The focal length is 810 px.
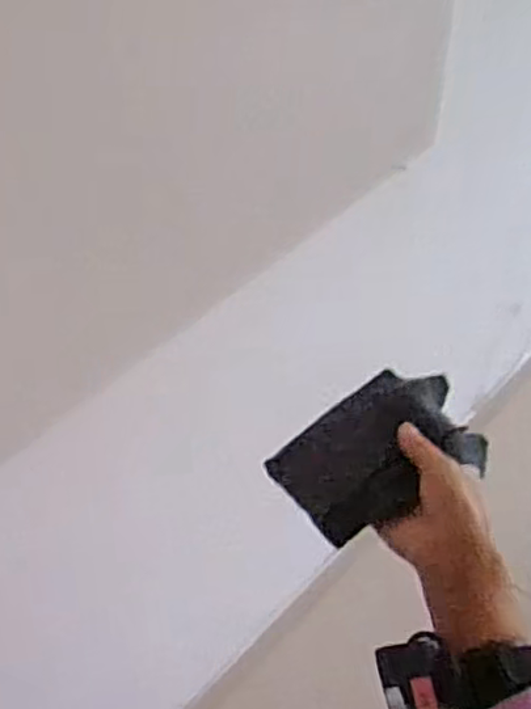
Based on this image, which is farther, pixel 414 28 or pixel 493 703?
pixel 414 28

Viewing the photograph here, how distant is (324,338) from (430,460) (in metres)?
1.347

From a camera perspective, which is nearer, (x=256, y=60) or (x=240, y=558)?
(x=256, y=60)

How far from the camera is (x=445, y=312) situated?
1.907m

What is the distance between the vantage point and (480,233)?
2001 mm

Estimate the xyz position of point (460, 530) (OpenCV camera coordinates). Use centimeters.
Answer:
(12.6, 11.5, 52.5)

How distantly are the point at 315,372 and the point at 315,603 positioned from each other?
52.4 centimetres

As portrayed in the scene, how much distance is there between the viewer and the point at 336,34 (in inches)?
38.89

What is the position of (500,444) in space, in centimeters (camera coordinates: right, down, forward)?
(72.7, 29.4, 257.5)

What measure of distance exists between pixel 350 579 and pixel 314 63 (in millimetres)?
999

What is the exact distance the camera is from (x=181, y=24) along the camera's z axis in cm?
97.0

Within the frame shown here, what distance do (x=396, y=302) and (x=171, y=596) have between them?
2.786 ft

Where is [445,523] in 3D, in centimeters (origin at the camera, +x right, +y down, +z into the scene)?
(11.4, 11.0, 52.0)

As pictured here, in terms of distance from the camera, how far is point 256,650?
1.551 metres

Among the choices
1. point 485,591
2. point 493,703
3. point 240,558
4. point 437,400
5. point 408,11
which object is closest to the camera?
point 493,703

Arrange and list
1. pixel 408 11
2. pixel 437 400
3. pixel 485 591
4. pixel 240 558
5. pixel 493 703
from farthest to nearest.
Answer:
pixel 240 558, pixel 408 11, pixel 437 400, pixel 485 591, pixel 493 703

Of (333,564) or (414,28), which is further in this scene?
(333,564)

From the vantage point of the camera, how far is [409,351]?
1892mm

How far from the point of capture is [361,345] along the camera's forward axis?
6.304 feet

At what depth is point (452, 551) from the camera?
0.518 meters

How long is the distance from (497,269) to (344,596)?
84.7 cm

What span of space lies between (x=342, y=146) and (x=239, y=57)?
0.163 meters

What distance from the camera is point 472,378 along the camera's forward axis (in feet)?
5.805
